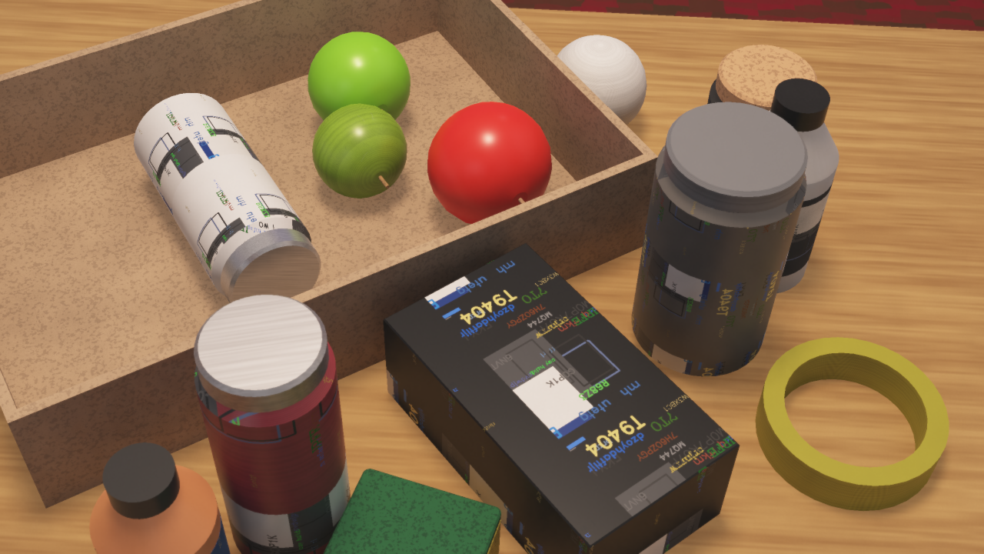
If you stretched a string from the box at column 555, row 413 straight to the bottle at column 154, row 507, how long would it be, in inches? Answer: 7.8 inches or so.
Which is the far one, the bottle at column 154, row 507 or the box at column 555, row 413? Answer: It would be the box.
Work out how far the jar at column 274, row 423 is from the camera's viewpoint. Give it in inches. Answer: Somewhere near 20.7 inches.
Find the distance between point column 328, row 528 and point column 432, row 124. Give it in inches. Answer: Somewhere around 13.3 inches.
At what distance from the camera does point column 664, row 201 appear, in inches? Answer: Roughly 25.0 inches.
